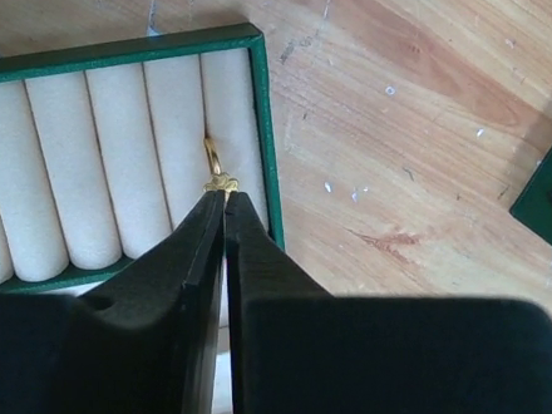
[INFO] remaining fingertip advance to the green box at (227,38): 0.038 m
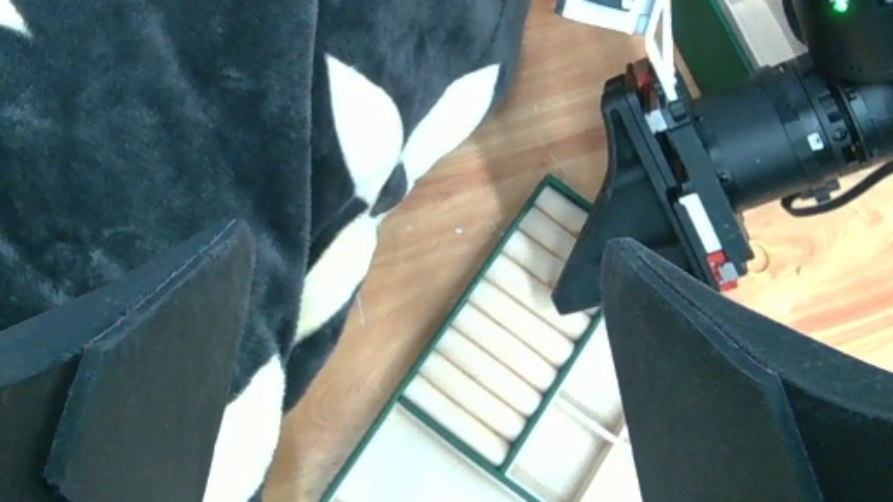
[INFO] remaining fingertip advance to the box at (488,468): 0.042 m
